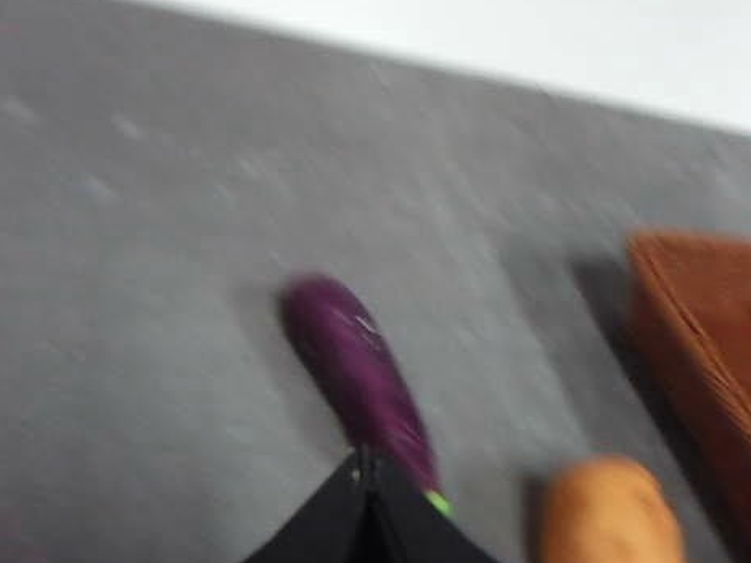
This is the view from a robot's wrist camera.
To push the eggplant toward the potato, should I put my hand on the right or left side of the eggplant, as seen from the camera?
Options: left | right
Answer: left
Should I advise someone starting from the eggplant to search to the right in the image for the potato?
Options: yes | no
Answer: yes
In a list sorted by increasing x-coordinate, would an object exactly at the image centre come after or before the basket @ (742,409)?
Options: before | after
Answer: before
